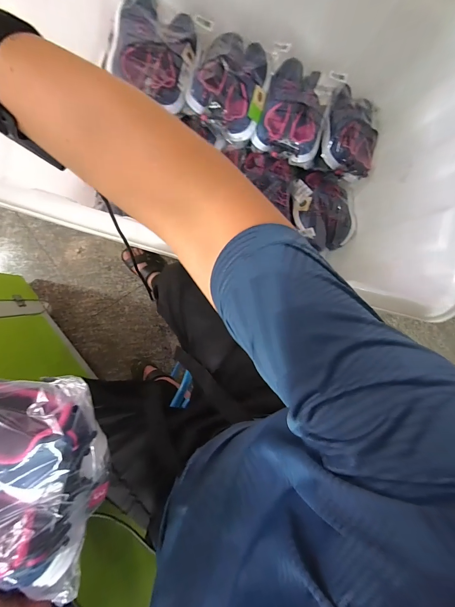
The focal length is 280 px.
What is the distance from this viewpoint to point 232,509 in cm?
29.1

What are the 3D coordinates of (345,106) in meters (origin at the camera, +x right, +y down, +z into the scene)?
(0.340, -0.567, 0.808)

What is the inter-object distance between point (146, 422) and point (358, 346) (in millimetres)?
465

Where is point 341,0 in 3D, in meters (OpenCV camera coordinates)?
(0.259, -0.689, 0.638)

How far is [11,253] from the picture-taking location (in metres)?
1.00

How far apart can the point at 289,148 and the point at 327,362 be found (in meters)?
0.80

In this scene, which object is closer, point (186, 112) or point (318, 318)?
point (318, 318)

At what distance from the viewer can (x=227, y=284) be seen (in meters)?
0.18

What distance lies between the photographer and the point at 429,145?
65.1 centimetres

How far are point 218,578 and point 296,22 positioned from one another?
41.94 inches

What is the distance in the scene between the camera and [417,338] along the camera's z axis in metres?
1.41

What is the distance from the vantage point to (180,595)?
25.8cm

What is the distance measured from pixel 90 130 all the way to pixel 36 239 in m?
1.02

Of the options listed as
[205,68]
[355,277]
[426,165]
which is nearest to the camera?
[426,165]

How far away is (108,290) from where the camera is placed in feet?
3.44

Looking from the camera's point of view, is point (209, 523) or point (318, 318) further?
point (209, 523)

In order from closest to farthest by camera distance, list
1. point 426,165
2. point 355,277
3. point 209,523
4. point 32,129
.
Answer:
point 32,129
point 209,523
point 426,165
point 355,277

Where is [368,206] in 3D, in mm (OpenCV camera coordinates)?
(419, -287, 833)

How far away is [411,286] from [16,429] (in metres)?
0.75

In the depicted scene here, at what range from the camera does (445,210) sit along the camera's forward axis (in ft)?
1.86

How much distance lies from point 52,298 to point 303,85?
1049 mm

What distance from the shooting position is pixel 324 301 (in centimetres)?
16.5
